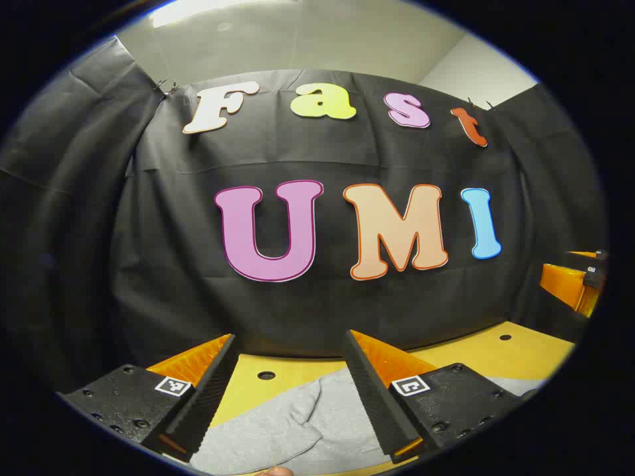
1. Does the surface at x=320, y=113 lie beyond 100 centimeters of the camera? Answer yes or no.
No.
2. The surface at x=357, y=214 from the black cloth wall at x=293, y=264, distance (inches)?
9.4 inches.
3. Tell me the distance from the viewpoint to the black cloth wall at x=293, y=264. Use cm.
56.6 centimeters.
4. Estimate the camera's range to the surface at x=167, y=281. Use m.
0.520 meters.
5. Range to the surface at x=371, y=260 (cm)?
58.2 centimeters.
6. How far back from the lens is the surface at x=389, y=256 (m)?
0.587 meters.
